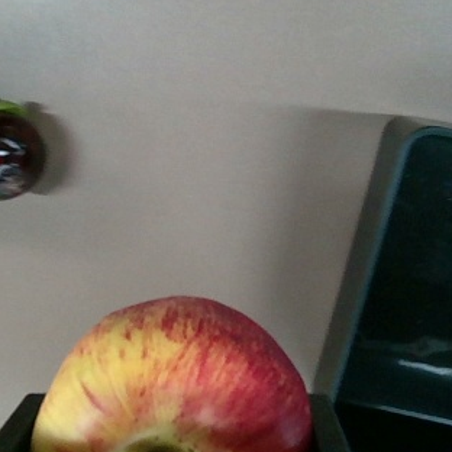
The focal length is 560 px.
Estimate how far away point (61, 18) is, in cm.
37.3
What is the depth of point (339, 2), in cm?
34.5
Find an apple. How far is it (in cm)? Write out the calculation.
Location: (170, 449)
Edge pixels: (34, 430), (310, 430)
Span in the image = 310 - 34 = 276 px
Physical span ≈ 6.4 cm
Distance from the camera = focal length · physical span / span in the image = 560 · 6.4 / 276 = 13.0 cm
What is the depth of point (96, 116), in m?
0.392
